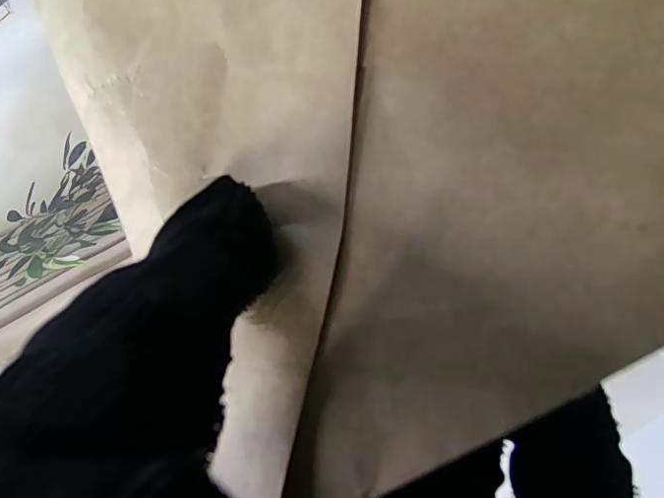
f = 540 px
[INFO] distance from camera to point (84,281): 640 mm
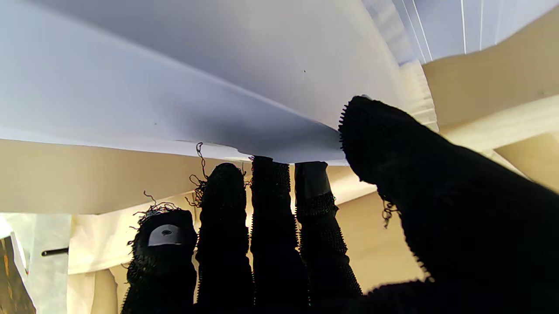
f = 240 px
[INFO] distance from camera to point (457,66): 258 mm
